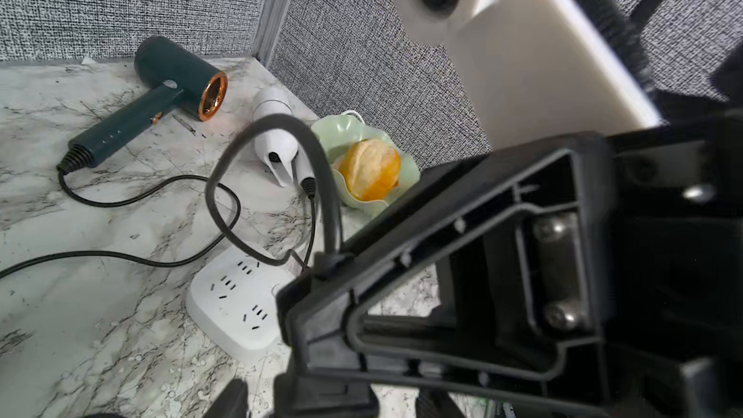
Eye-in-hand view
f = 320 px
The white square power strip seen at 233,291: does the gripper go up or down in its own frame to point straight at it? Move the gripper down.
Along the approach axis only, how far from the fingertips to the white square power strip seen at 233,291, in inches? 7.1 in along the approach axis.
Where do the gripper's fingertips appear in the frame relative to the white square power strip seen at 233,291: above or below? The gripper's fingertips appear below the white square power strip seen at 233,291 in the frame.
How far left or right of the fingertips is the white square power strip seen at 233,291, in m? About 0.091 m left.
